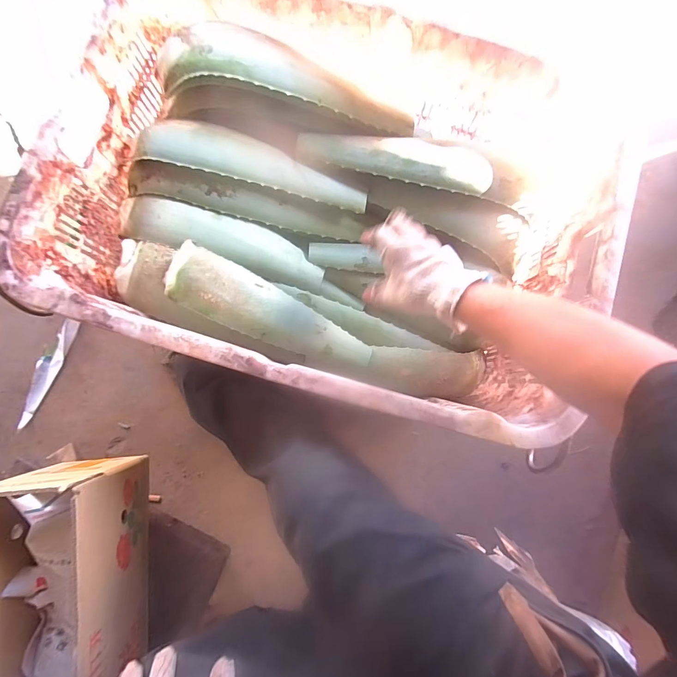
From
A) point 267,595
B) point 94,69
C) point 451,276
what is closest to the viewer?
point 451,276

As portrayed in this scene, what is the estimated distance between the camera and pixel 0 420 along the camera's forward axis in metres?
0.73

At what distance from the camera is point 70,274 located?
49.4cm

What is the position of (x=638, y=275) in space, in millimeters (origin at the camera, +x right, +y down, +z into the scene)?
(669, -141, 819)

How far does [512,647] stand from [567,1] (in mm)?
1704

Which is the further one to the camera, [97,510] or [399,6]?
[399,6]

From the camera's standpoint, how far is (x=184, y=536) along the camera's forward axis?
2.040ft

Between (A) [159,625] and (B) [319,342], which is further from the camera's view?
(A) [159,625]

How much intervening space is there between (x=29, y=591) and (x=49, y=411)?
0.34 m

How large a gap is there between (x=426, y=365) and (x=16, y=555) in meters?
0.66

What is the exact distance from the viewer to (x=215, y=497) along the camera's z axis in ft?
2.38

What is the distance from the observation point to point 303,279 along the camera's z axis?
57.8cm

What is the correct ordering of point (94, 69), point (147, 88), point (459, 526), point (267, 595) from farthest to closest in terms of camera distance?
point (459, 526) → point (267, 595) → point (147, 88) → point (94, 69)

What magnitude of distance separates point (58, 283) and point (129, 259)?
97 mm

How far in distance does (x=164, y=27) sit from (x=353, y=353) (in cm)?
54.6

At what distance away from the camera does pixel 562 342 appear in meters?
0.30

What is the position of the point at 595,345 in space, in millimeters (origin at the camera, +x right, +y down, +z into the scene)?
(198, 6, 284)

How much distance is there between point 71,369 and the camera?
2.471ft

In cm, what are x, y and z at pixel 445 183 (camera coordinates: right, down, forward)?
(15.5, -22.4, 53.2)

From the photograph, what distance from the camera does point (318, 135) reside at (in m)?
0.55

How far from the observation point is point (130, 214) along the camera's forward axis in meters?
0.55

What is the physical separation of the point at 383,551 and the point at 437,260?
303 millimetres

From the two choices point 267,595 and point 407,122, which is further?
point 267,595
